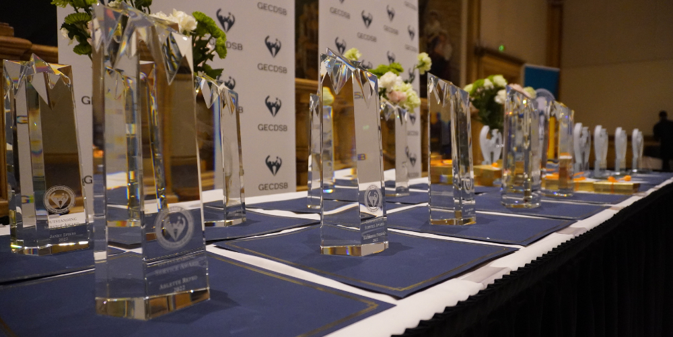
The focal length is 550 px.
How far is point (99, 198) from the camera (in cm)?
45.8
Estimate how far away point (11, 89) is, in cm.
63.3
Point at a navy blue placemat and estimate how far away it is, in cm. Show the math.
Pixel: (375, 268)
Opposite edges: (215, 244), (514, 250)
Span in the image = sqrt((514 - 215)^2 + (250 - 244)^2) = 299 px
True span: about 32.0 cm
Depth = focal length * true span / span in the image = 550 * 32.0 / 299 = 58.9 cm
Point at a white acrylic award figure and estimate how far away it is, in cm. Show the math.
Pixel: (600, 151)
Opposite edges: (599, 125), (600, 177)
Span in the image = sqrt((600 - 599)^2 + (177 - 125)^2) = 52 px
True span: about 16.4 cm
Depth = focal length * true span / span in the image = 550 * 16.4 / 52 = 173.5 cm
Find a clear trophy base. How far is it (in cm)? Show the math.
Pixel: (149, 304)
Opposite edges: (95, 311), (208, 297)
Span in the image = sqrt((208 - 95)^2 + (311 - 297)^2) = 114 px
True span: about 9.3 cm
Depth = focal length * true span / span in the image = 550 * 9.3 / 114 = 44.9 cm
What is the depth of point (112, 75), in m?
0.45
